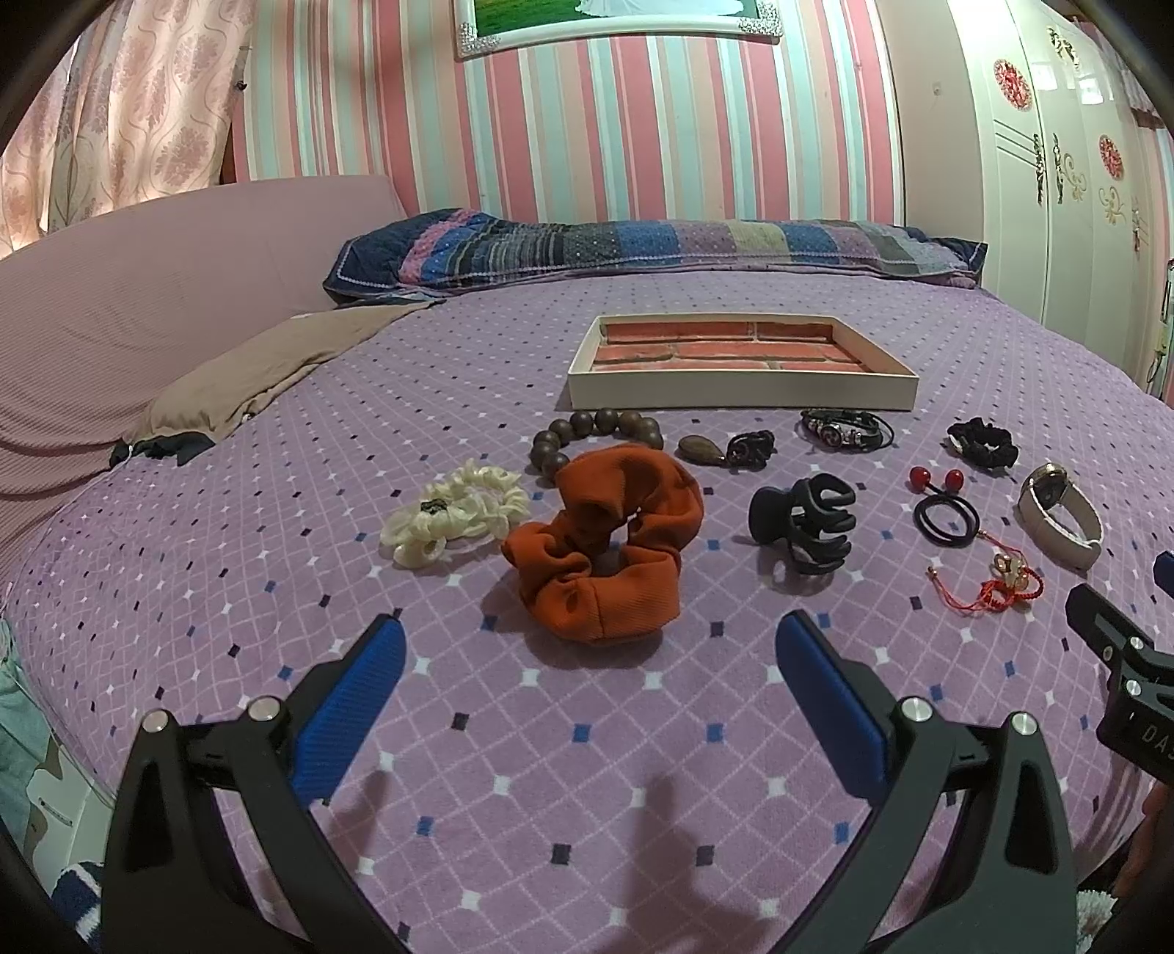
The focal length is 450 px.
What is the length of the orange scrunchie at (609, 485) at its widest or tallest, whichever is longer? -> I'd put the orange scrunchie at (609, 485) at 9.2 cm.
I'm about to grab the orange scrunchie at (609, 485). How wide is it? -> Approximately 6.2 cm.
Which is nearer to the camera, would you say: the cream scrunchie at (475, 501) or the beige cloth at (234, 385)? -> The cream scrunchie is nearer the lens.
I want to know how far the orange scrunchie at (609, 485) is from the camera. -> About 19.0 cm from the camera.
